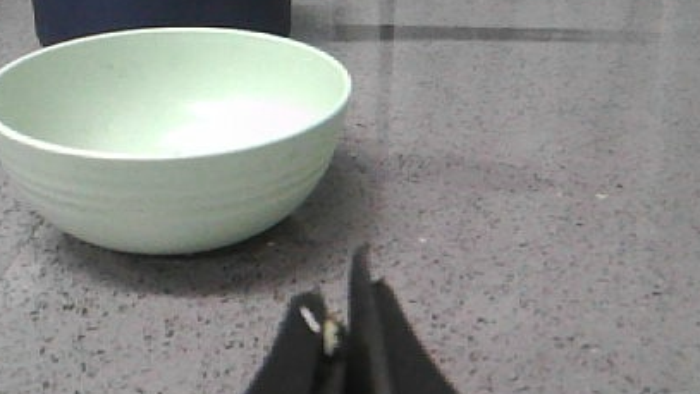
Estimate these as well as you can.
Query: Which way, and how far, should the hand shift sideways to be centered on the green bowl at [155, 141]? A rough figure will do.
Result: Left 3 in
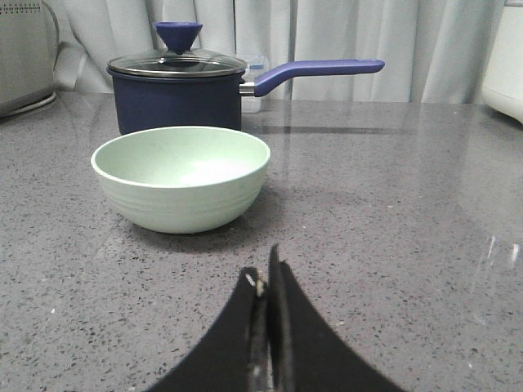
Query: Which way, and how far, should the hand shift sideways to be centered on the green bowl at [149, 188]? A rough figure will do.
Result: Left 3 in
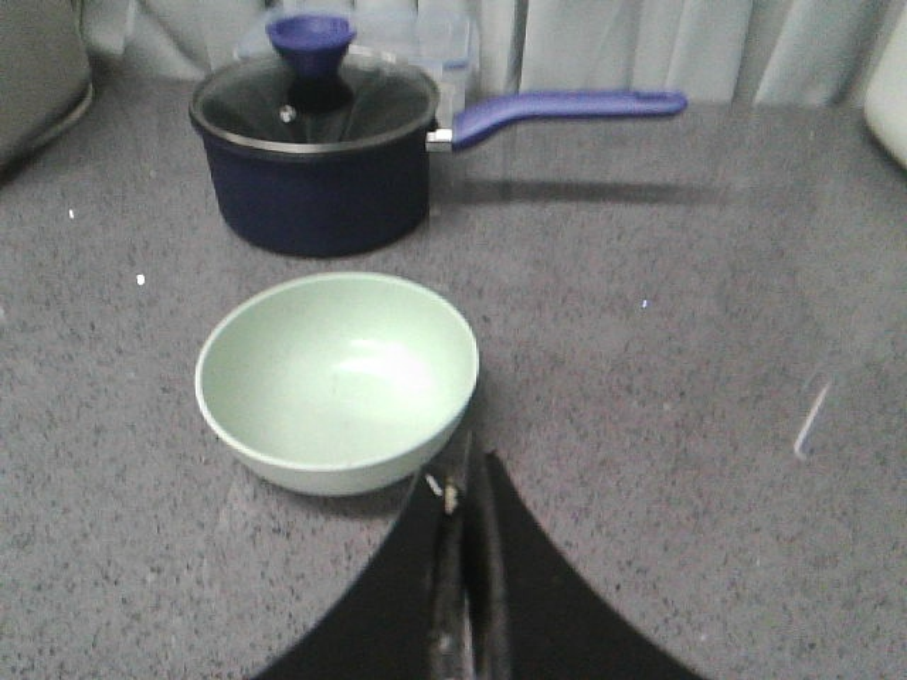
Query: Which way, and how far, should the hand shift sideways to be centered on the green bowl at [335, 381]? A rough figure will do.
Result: Left 3 in
